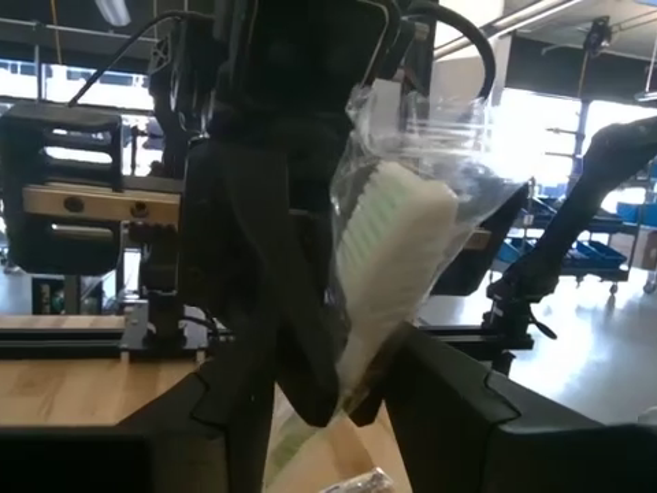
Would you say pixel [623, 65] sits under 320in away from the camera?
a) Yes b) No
a) Yes
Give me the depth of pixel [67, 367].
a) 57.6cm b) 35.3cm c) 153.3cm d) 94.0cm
a) 57.6cm
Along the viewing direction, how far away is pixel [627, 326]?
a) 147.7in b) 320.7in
a) 147.7in
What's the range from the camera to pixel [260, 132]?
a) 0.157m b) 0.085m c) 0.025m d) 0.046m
a) 0.157m
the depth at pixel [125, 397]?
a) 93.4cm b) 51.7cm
b) 51.7cm
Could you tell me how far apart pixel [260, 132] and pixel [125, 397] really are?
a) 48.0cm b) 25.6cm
a) 48.0cm
